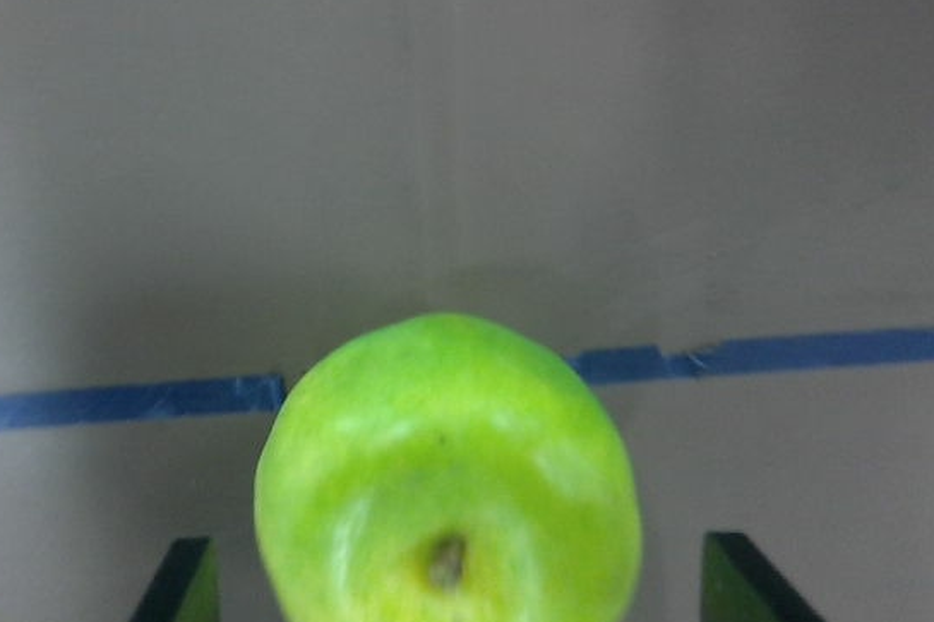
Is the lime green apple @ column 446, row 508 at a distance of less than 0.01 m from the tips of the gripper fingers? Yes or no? No.
